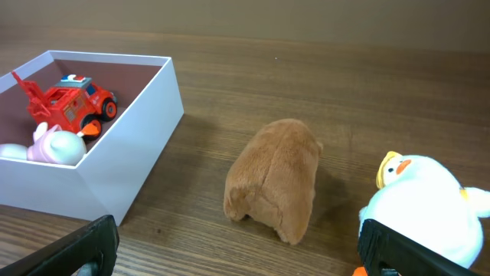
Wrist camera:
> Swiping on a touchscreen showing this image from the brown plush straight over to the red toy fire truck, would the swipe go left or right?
Left
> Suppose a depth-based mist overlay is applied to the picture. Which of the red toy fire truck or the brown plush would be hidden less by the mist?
The brown plush
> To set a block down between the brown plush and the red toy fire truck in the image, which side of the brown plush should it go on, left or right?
Left
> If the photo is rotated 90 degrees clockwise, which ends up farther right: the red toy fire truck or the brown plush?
The red toy fire truck
